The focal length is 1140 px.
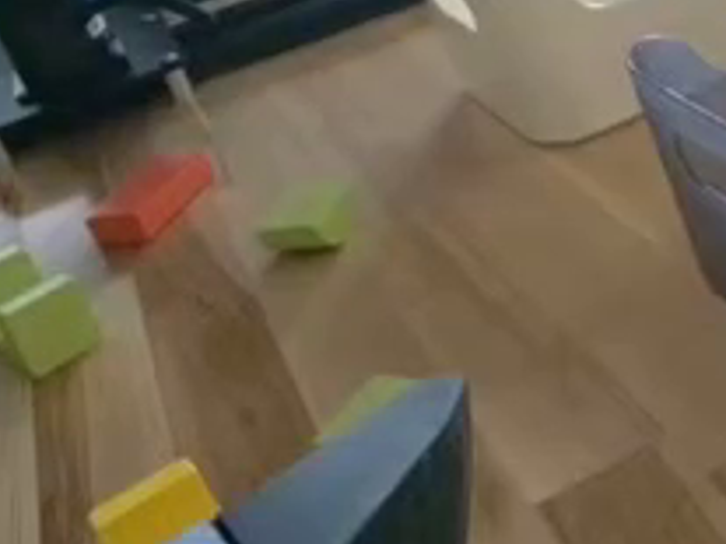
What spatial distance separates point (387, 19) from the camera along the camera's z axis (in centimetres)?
73.8

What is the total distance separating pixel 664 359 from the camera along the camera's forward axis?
353mm

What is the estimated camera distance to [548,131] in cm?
50.6

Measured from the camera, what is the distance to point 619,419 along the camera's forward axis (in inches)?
13.33

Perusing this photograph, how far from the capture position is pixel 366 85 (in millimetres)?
647

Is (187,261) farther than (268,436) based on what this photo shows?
Yes

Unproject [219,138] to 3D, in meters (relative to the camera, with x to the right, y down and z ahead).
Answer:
(-0.073, -0.072, 0.644)

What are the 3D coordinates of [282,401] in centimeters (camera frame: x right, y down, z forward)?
(-2.5, 4.4, 40.7)

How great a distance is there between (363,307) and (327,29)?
1.150ft

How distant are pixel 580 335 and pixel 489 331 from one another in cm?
3.5

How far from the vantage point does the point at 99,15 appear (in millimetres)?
741

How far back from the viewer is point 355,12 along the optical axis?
752 mm

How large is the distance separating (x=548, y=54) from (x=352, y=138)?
138mm

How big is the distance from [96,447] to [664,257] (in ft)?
0.681

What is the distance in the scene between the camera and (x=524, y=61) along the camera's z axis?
48.6 cm

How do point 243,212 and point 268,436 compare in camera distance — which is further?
point 243,212

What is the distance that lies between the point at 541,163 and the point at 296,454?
0.188 meters

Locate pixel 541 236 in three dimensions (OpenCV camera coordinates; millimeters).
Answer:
(70, -14, 443)

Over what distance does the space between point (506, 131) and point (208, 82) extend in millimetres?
261

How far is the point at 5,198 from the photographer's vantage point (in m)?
0.662
